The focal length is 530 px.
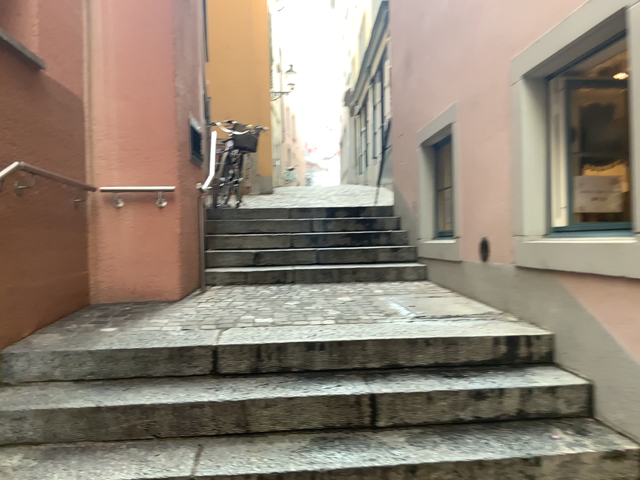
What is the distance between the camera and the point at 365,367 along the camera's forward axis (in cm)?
264

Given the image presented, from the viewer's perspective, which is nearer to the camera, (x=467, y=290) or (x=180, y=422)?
(x=180, y=422)

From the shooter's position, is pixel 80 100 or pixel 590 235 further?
pixel 80 100

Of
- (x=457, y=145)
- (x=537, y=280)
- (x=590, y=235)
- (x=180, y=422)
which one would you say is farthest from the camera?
(x=457, y=145)

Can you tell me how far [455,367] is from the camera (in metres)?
2.68

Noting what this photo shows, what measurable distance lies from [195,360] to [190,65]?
272 cm

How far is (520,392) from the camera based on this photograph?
2.40 meters

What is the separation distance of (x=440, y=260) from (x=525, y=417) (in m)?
2.45

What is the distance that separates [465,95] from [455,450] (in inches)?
107

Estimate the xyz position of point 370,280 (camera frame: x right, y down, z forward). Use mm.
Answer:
(516, 371, 4961)

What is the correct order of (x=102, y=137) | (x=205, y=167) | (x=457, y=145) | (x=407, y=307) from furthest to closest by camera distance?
1. (x=205, y=167)
2. (x=457, y=145)
3. (x=102, y=137)
4. (x=407, y=307)

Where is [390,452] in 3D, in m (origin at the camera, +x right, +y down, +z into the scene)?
(0.29, 0.82, 2.05)

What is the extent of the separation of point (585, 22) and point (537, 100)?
628 millimetres

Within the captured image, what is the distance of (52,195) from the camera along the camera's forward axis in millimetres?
3162

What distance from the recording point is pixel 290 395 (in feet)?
7.99

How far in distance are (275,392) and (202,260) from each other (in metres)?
2.31

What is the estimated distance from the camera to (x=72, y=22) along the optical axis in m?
3.53

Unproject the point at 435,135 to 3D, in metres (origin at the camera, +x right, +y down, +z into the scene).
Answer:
(1.06, -0.93, 4.68)

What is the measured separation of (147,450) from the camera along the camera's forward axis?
2.11 metres

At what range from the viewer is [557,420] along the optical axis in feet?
7.62

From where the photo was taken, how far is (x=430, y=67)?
15.6 ft

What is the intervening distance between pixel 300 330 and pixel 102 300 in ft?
5.92
